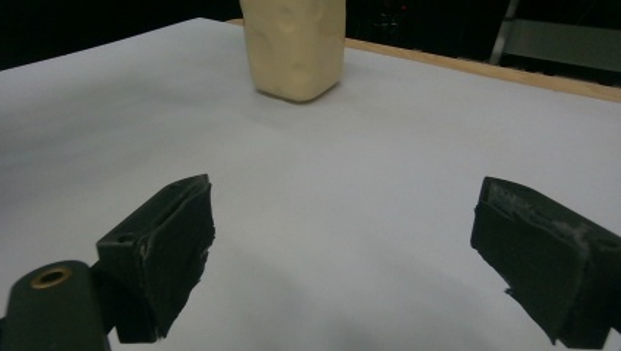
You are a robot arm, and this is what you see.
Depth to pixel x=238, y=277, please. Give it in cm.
17.6

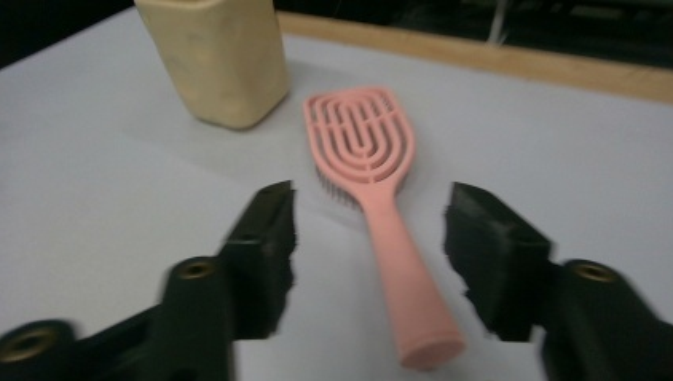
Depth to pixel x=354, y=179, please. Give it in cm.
23.0

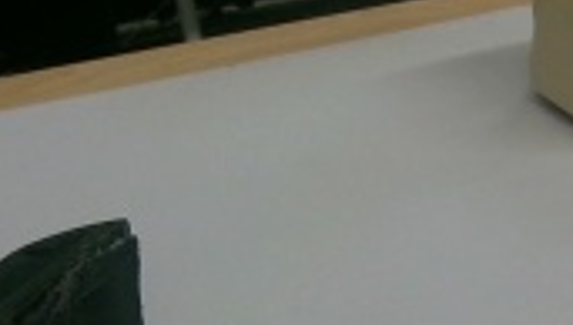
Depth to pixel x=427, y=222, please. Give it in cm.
28.5

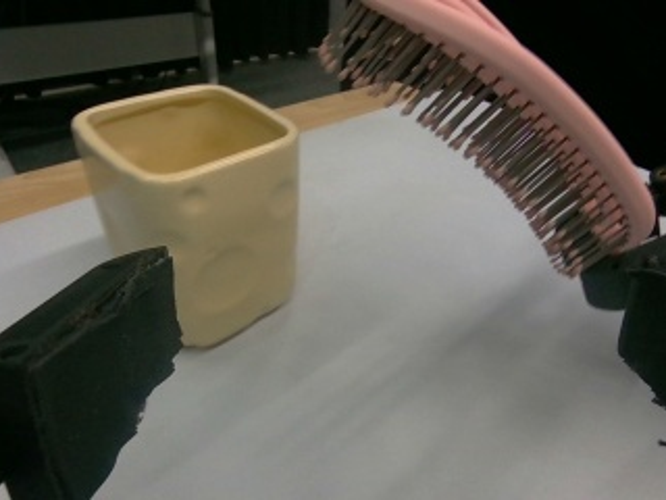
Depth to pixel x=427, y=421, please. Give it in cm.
22.6

